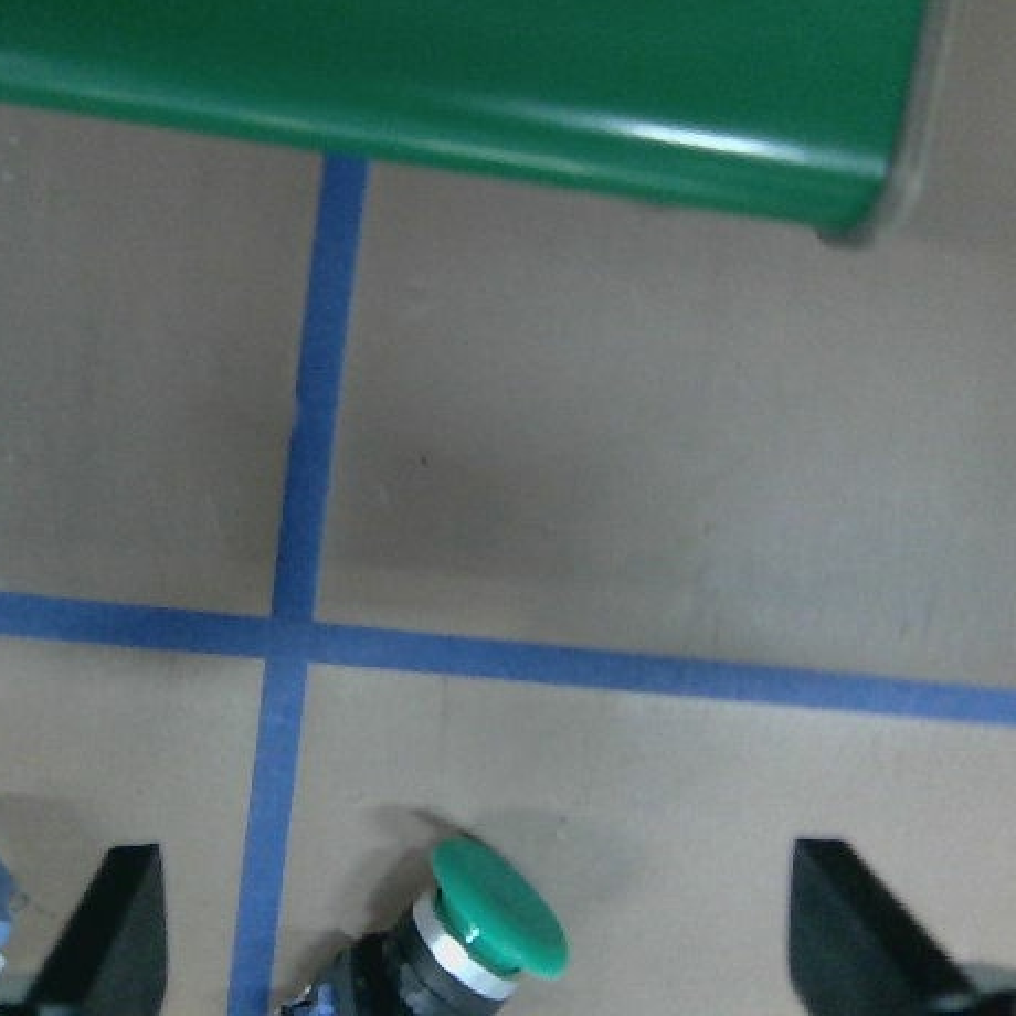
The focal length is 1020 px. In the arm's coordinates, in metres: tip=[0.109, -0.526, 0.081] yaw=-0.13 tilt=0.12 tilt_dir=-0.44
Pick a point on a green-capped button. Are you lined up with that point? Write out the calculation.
Green-capped button: at (493, 911)
Where the gripper would land: (416, 684)
Offset right in the picture ≈ 0.013 m
Offset up in the picture ≈ -0.043 m
Picture right, in the arm's axes = (cos(yaw), sin(yaw)) = (cos(-0.13), sin(-0.13)) = (0.992, -0.130)
Picture up, in the arm's axes = (-sin(yaw), cos(yaw)) = (0.130, 0.992)
Move = offset right × picture right + offset up × picture up = 0.013 × (0.992, -0.130) + (-0.043) × (0.130, 0.992) = (0.007, -0.044) m
Goal = tip + move = (0.109, -0.526) + (0.007, -0.044) = (0.116, -0.570) m
Distance to move = √(0.007² + (-0.044)²) = 0.045 m
Lined up (within 0.02 m)? 0.045 ≥ 0.02, so no
